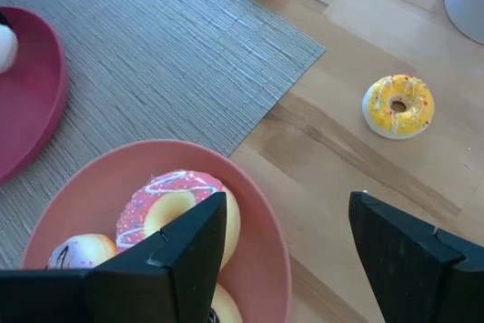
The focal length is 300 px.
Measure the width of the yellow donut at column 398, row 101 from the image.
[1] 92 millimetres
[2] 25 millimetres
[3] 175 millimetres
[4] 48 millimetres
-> 4
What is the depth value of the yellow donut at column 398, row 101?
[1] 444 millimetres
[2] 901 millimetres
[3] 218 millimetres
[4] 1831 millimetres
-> 3
